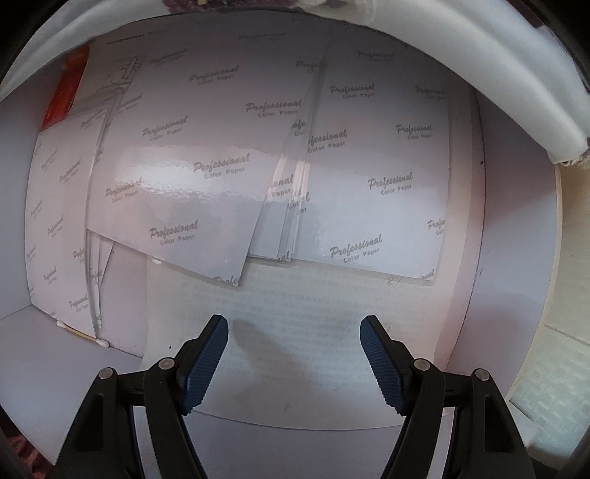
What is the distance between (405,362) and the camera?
6.8cm

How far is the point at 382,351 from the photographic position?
0.080 metres

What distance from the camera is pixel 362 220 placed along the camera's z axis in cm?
11.8

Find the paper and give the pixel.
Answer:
(207, 165)

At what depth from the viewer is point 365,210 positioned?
4.61 inches

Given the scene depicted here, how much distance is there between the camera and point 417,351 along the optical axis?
0.127 meters

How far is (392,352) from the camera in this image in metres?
0.076
